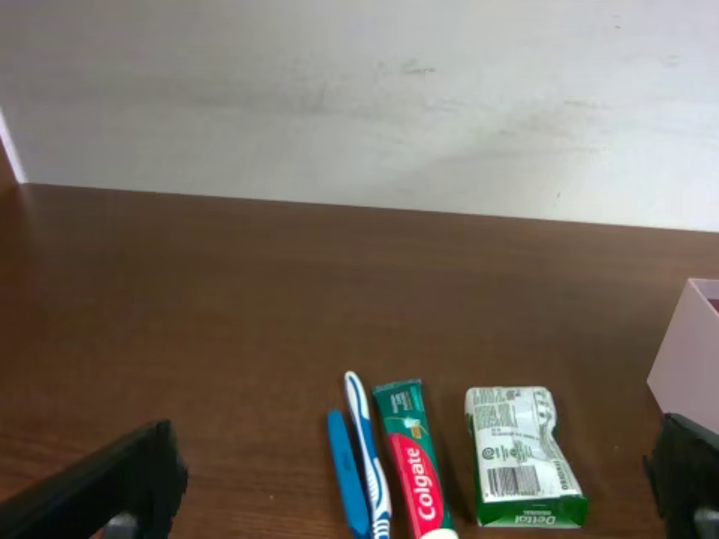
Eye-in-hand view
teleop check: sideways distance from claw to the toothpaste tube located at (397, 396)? Should be 1.6 cm left.
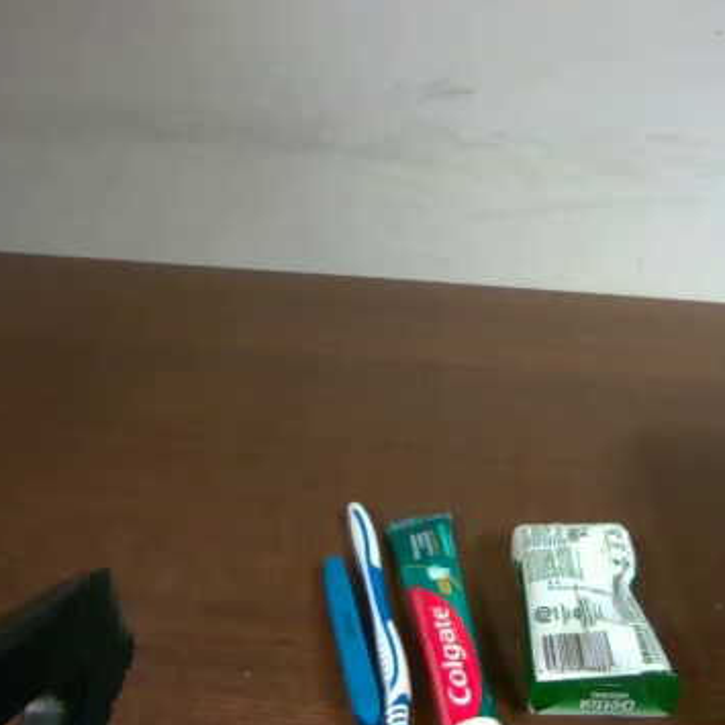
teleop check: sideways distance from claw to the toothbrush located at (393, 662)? Should be 2.3 cm left.
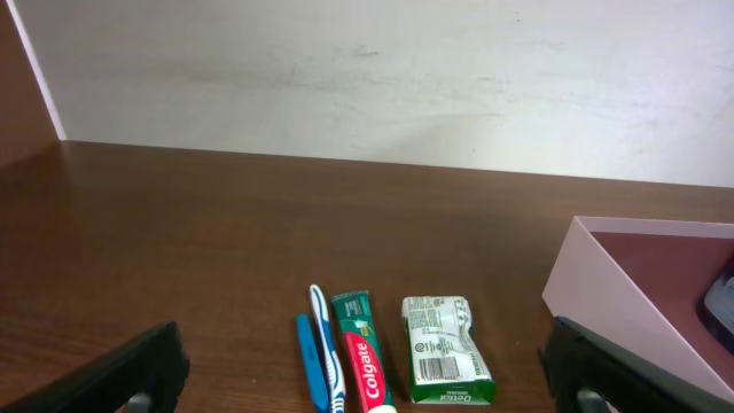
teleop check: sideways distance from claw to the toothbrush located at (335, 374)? Should be 2.3 cm left.
